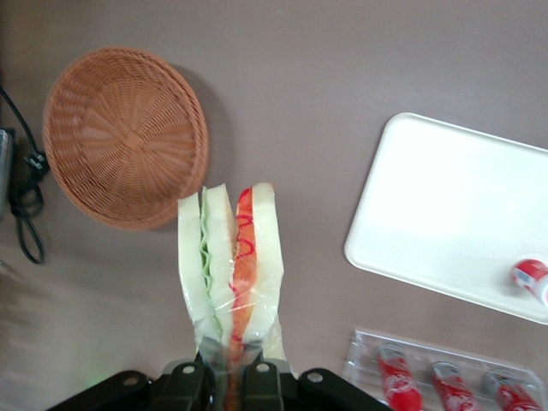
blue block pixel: not in frame
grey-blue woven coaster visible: no
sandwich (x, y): [229, 274]
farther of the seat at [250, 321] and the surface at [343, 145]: not in the image
